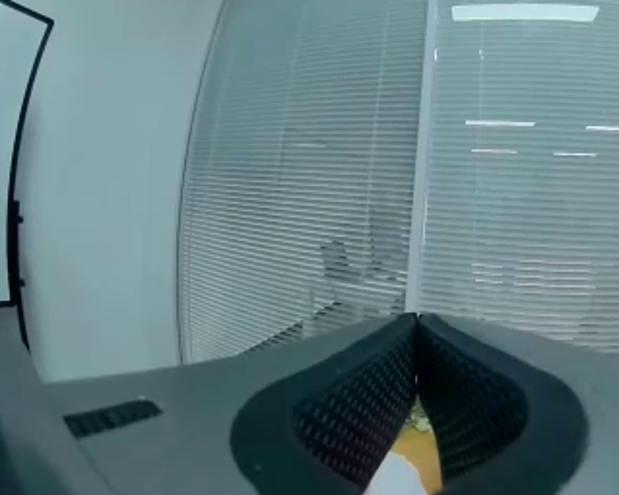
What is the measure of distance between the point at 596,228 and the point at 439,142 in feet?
1.910

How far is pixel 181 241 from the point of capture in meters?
1.513

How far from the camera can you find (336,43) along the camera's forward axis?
3.289 ft

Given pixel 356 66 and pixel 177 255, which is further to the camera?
pixel 177 255

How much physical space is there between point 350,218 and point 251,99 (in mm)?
716

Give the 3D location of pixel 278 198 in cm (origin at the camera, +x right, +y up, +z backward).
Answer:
(-12.5, 18.6, -118.7)

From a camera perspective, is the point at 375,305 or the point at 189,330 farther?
the point at 189,330

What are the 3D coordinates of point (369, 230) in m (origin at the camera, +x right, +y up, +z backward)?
(0.200, 0.055, -0.998)

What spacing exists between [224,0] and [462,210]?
168.7 centimetres

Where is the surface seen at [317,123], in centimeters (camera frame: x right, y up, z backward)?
(1.2, 46.6, -107.1)

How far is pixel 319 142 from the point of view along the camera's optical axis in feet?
3.519

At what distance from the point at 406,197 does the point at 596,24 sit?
94.9 cm

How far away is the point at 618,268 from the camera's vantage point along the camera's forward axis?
1.914ft

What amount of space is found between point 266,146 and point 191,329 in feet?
3.146

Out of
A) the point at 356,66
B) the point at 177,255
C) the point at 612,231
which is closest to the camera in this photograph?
the point at 612,231

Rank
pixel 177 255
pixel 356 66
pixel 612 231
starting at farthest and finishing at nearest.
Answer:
pixel 177 255
pixel 356 66
pixel 612 231

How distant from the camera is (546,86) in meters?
0.620

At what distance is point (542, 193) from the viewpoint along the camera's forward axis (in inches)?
26.97

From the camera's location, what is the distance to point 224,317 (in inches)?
55.08

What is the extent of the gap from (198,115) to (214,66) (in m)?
0.263

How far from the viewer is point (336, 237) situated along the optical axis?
42.02 inches

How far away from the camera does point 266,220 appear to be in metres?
1.225
